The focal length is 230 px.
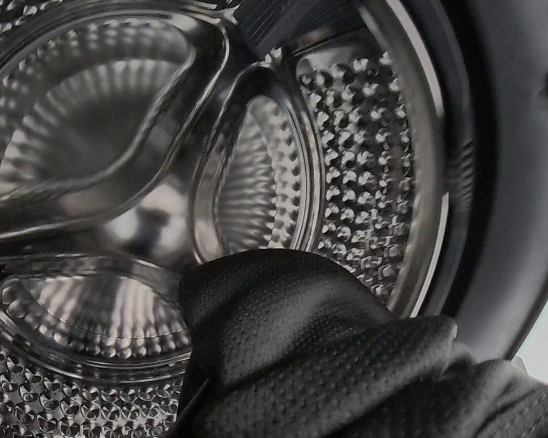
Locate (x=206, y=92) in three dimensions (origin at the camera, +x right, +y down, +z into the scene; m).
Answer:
(-0.072, -0.145, 0.240)

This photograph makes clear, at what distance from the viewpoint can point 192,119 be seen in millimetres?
231

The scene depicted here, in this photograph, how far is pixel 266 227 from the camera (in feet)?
1.14

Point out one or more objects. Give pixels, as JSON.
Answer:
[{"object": "drum", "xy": [85, 128]}]

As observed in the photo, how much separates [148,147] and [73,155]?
0.247ft

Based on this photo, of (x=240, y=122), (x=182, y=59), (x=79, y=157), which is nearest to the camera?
(x=79, y=157)

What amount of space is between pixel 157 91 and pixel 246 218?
0.631ft

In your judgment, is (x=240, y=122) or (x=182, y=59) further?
(x=240, y=122)

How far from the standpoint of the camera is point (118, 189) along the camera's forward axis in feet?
0.64

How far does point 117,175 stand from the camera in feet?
0.63

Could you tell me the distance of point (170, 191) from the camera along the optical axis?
22.5 cm

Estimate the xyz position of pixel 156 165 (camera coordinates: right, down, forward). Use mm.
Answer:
(-116, -56, 212)

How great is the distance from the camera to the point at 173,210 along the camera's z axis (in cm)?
23.1

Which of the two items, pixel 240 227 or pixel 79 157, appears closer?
pixel 79 157

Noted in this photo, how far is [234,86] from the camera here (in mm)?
263

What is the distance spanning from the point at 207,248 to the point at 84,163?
0.528ft

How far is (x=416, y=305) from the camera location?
0.28 m

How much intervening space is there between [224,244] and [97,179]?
0.538 feet
